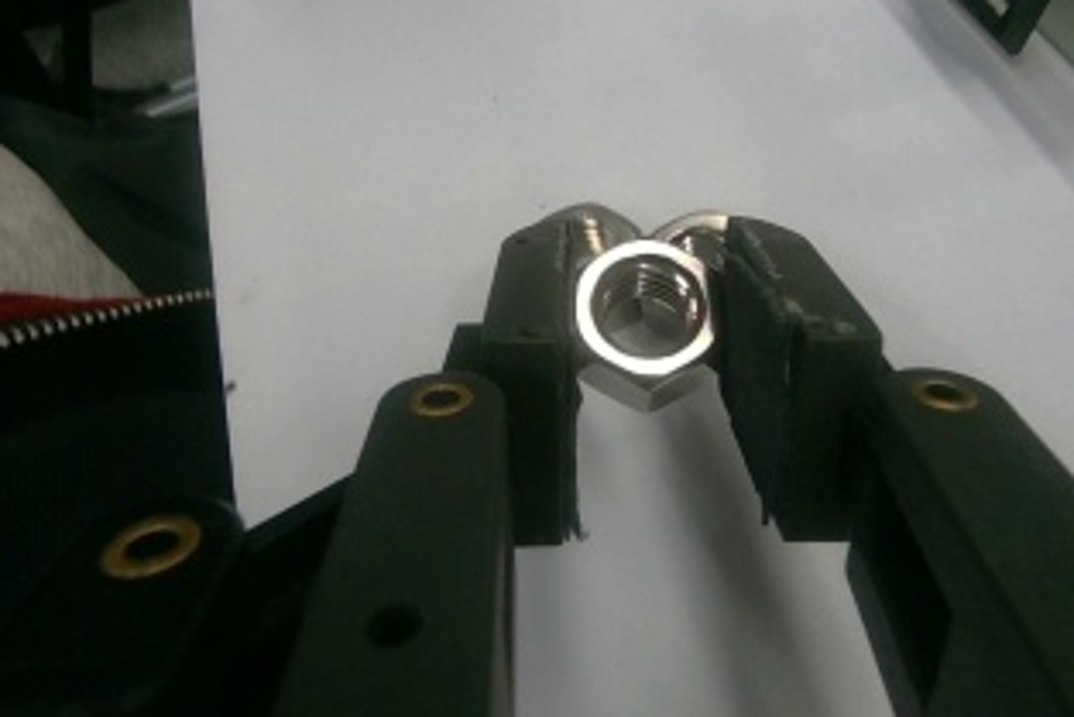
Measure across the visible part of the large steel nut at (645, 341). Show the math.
True size ≈ 2.3 cm
Endpoints: (645, 241), (645, 409)
Size in the image = 409 - 241 = 168 px
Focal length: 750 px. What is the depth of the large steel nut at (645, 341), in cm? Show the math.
Distance from the camera = focal length × true size / size in the image = 750 × 2.3 / 168 = 10.3 cm
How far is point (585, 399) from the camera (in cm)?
12.1
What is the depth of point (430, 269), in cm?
14.7
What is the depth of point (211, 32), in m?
0.199
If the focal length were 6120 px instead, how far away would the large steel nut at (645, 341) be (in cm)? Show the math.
Distance from the camera = focal length × true size / size in the image = 6120 × 2.3 / 168 = 83.8 cm
